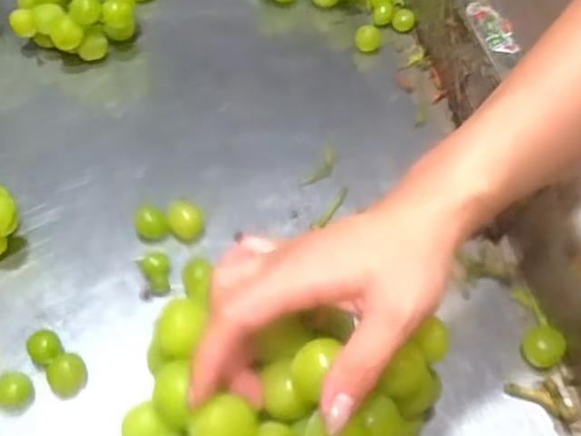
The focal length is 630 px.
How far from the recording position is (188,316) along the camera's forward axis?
12.01 inches

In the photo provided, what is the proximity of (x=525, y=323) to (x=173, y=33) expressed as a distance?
0.418 m

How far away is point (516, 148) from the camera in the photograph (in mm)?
300

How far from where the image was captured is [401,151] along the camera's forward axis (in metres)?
0.529

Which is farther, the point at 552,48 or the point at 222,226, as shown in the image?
the point at 222,226

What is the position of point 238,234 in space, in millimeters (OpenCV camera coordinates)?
(-40, 12, 479)

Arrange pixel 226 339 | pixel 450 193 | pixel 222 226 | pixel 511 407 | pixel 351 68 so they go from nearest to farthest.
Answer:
pixel 226 339 → pixel 450 193 → pixel 511 407 → pixel 222 226 → pixel 351 68

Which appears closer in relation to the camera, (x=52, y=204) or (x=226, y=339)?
(x=226, y=339)

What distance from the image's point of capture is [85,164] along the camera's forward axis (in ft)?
1.693

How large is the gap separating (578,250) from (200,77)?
14.26 inches

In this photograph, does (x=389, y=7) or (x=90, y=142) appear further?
(x=389, y=7)

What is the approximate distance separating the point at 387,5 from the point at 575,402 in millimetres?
416

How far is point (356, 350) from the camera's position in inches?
10.55

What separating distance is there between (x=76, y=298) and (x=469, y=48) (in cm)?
36.3

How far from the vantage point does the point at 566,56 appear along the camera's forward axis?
0.308 m

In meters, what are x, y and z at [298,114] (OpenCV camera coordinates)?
(0.007, -0.093, 0.559)

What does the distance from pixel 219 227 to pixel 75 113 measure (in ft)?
0.594

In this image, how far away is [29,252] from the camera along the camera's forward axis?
1.517ft

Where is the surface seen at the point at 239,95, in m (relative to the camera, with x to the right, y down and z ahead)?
(-0.047, -0.114, 0.575)

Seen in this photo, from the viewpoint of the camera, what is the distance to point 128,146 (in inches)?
20.98

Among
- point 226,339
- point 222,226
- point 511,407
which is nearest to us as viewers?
point 226,339

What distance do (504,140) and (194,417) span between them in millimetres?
193

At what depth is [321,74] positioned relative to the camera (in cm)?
59.5
